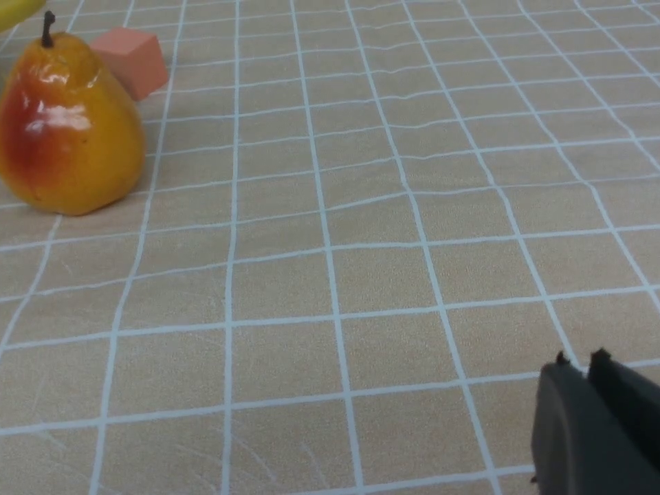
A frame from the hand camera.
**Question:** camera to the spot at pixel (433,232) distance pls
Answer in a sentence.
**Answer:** I'd say 0.322 metres.

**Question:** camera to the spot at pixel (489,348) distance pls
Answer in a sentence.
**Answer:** I'd say 0.267 metres.

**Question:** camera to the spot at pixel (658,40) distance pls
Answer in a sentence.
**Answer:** I'd say 0.483 metres.

